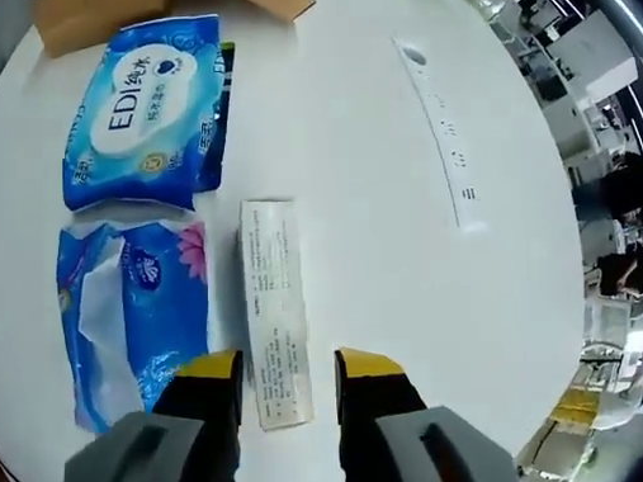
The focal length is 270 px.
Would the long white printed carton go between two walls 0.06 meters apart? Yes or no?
yes

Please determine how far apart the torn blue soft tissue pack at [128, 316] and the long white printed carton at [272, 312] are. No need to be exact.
0.07 meters

